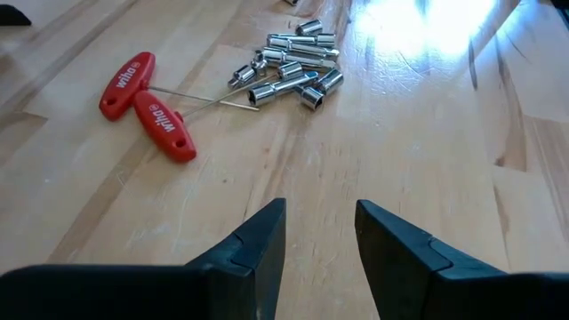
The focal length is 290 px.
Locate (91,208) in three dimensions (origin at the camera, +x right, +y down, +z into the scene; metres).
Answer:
(-0.129, 0.030, 0.187)

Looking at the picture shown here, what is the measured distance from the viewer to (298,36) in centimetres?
29.3

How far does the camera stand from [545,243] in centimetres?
19.8

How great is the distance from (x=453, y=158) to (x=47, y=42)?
1.291 ft

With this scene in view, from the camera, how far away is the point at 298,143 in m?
0.231

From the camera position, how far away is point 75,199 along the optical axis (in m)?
0.190

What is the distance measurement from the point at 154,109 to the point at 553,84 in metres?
0.397

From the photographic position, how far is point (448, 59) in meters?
0.316

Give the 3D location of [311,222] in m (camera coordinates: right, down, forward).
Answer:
(0.016, 0.040, 0.194)

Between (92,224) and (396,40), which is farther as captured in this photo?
(396,40)

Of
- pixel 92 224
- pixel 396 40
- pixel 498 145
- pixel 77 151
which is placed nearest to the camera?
pixel 92 224

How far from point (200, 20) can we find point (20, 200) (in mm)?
243

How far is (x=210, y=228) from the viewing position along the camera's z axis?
7.30 inches

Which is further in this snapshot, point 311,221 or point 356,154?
point 356,154

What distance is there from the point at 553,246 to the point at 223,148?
0.804 ft

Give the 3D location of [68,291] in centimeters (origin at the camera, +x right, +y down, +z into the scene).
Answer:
(-2.8, 1.6, 3.6)

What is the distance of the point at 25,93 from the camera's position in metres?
0.239

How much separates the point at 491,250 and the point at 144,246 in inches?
8.92

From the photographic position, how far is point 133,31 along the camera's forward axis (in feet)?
0.985

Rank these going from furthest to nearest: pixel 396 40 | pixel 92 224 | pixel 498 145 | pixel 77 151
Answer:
pixel 396 40, pixel 498 145, pixel 77 151, pixel 92 224

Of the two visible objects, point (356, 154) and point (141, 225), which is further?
point (356, 154)

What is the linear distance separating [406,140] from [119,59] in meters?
0.276

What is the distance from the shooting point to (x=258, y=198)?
0.201 m
